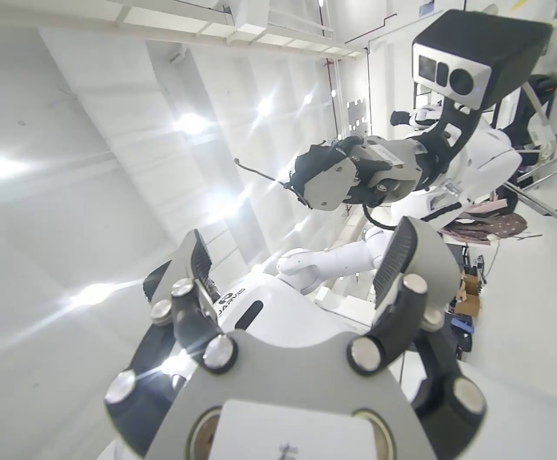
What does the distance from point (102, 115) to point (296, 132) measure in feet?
14.236

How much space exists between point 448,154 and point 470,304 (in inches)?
185.37

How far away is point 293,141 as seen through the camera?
5.897 metres

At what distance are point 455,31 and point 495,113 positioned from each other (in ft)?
9.811

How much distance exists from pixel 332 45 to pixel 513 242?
610.5 cm

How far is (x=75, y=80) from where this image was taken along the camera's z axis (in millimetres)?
2752

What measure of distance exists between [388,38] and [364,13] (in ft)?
3.073

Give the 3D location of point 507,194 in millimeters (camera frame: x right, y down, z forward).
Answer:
(1521, -151, 1391)

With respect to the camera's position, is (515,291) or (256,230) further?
(256,230)

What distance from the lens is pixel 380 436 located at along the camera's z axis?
1.84 inches

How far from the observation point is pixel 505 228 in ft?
4.718

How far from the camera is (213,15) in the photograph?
3.333 metres

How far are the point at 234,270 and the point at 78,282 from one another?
9.025 ft

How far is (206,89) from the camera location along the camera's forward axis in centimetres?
404.1

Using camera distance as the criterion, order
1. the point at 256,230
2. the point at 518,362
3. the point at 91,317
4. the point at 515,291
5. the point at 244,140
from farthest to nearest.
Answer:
the point at 256,230 > the point at 244,140 > the point at 91,317 > the point at 515,291 > the point at 518,362

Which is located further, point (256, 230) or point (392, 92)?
point (392, 92)

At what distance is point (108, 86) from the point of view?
2.993 m

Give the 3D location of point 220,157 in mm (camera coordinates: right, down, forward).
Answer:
(-1736, -1326, 4484)

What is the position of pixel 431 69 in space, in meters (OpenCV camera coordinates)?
(0.098, -0.105, 0.140)

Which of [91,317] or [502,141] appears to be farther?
[91,317]

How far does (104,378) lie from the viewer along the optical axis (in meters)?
3.364

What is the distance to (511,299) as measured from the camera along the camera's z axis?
2.226 m

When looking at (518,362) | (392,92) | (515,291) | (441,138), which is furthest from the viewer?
(392,92)
